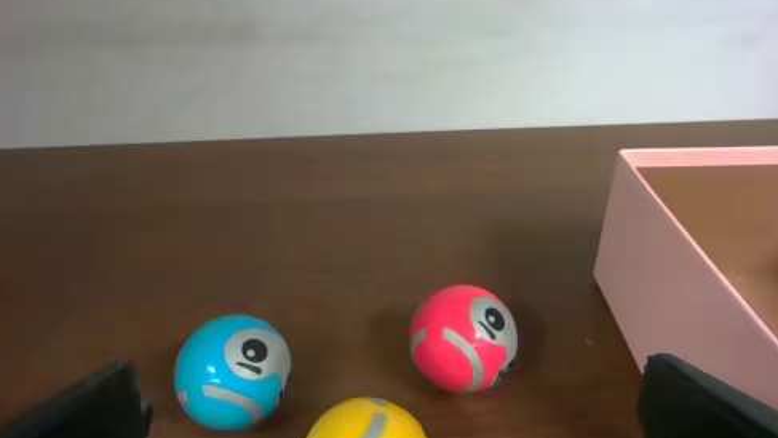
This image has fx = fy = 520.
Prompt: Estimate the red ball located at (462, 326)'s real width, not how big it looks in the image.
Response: 56 millimeters

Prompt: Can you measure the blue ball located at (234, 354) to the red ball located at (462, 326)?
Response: 115 millimeters

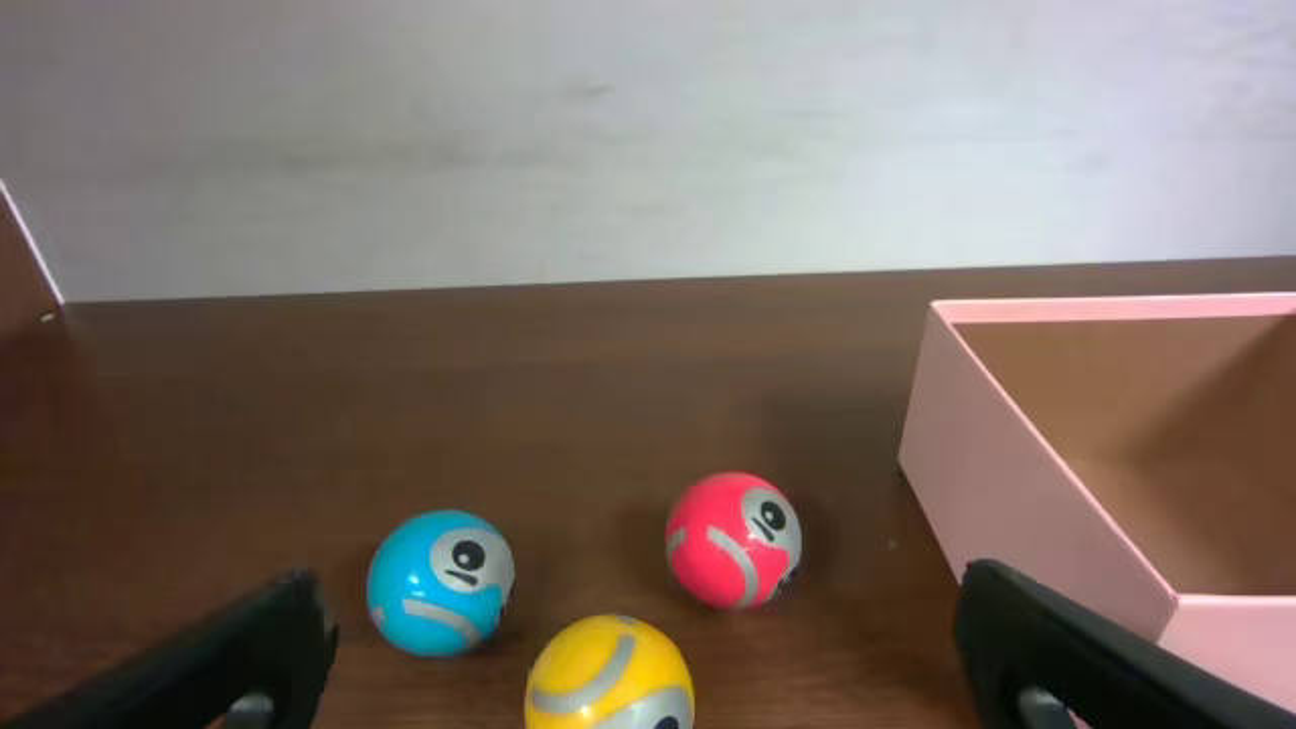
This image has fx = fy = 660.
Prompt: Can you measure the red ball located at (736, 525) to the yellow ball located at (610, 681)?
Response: 85 millimeters

